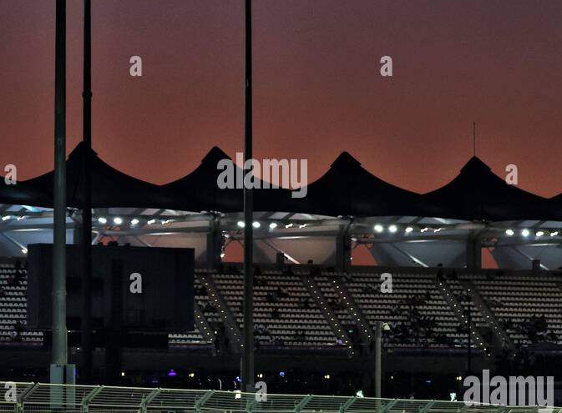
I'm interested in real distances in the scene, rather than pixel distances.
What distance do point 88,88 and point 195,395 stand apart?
11928 mm

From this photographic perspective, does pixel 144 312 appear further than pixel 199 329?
No

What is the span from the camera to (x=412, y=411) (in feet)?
110

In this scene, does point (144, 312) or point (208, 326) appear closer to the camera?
point (144, 312)

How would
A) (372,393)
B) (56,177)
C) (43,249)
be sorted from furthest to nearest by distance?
1. (372,393)
2. (43,249)
3. (56,177)

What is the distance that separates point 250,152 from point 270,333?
42853 mm

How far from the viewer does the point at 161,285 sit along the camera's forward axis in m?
44.4

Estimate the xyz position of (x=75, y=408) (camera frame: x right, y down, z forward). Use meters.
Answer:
(-3.31, 3.26, 26.95)

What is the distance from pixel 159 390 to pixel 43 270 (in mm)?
12877

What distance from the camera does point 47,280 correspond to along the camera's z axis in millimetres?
40026

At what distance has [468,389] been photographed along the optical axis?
63.6m

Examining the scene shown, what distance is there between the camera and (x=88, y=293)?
31.6 m

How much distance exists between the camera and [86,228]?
37764 millimetres

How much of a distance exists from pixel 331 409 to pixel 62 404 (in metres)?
6.81

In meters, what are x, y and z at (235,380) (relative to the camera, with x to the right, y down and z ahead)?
(-1.88, 7.13, 68.33)

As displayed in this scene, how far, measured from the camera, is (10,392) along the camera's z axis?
83.6ft

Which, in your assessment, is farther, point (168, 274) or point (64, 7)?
point (168, 274)

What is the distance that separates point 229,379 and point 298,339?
698cm

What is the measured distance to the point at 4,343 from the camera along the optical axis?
235ft

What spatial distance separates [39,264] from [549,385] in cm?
2943

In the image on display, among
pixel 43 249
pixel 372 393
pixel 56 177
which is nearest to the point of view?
pixel 56 177

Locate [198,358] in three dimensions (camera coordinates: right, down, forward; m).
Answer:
(-3.55, 6.53, 71.87)

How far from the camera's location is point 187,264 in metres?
45.4
